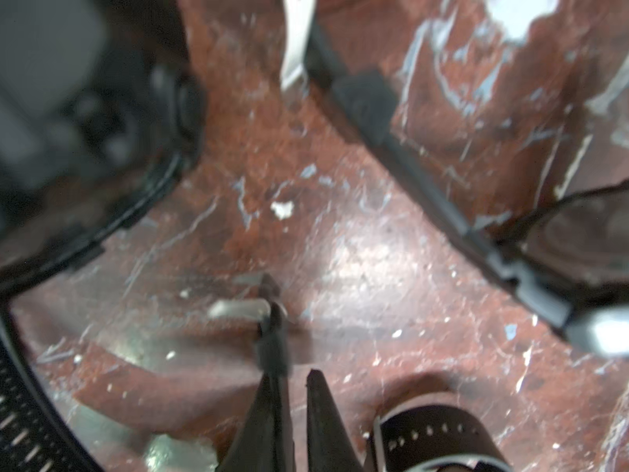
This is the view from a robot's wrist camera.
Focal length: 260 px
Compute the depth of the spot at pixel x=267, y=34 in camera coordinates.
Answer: 6.1 cm
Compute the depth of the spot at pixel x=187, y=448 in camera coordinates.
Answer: 11.2 cm
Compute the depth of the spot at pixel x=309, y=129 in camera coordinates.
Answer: 7.1 cm
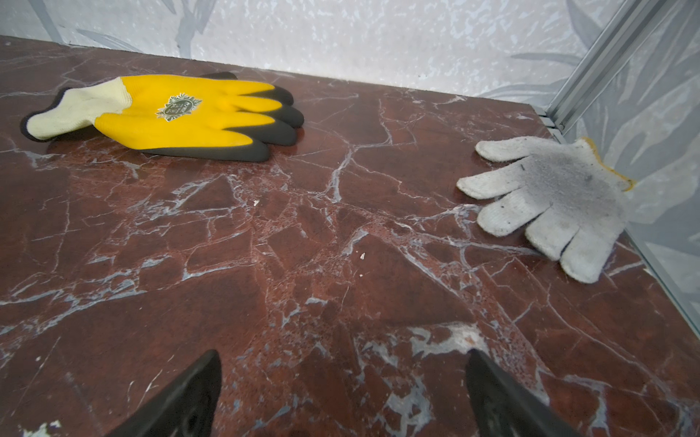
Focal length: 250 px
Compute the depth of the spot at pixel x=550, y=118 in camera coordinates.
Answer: 39.7 cm
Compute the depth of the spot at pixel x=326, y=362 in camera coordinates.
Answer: 14.9 cm
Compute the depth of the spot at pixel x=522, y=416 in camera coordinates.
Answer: 6.0 cm
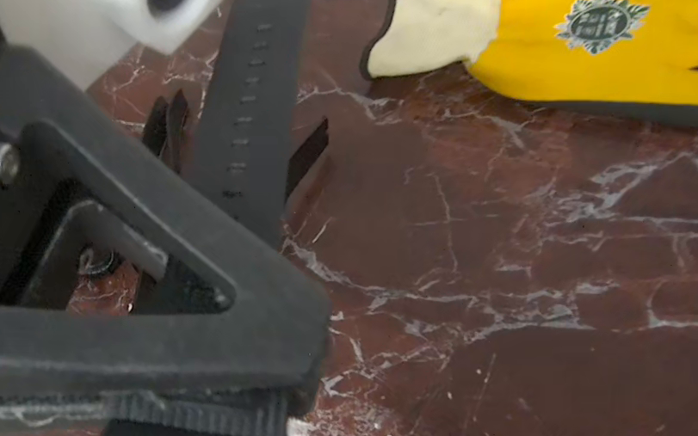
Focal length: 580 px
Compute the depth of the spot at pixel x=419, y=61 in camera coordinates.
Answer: 41.8 cm
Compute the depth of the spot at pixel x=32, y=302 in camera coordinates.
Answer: 10.8 cm
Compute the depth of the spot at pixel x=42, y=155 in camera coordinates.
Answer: 10.3 cm
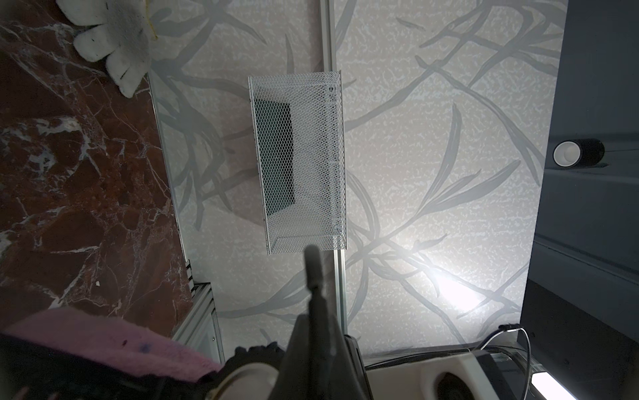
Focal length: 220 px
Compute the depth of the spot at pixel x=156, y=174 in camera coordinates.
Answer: 44.1 cm
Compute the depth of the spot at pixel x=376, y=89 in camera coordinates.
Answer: 54.7 cm
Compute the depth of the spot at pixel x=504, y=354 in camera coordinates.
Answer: 69.1 cm
